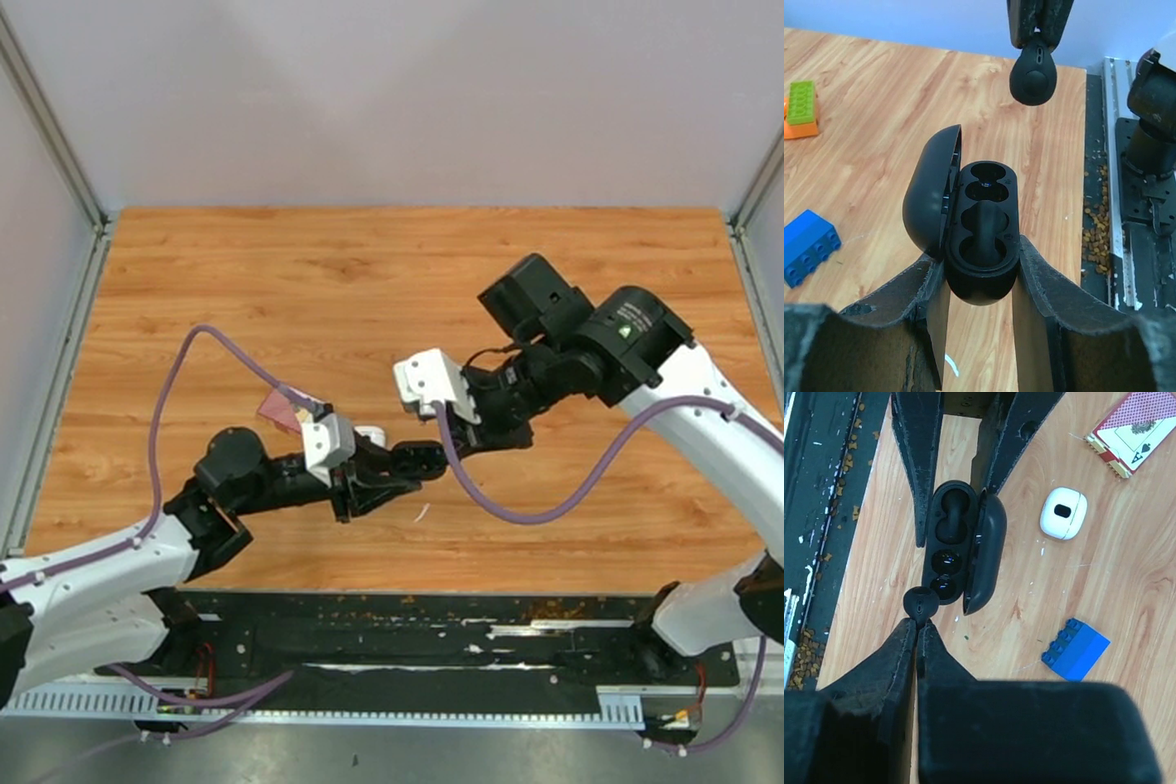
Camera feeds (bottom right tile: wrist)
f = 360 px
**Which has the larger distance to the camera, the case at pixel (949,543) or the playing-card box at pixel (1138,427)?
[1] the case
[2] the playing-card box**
2

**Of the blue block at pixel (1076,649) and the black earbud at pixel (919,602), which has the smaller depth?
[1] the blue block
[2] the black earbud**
2

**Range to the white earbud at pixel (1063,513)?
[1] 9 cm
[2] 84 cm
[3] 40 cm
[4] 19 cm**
3

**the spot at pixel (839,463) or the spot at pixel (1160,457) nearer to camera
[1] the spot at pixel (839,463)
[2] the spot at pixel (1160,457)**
1

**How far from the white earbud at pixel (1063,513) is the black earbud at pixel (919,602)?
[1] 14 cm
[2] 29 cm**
2

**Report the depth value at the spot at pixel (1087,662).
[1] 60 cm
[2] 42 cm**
2

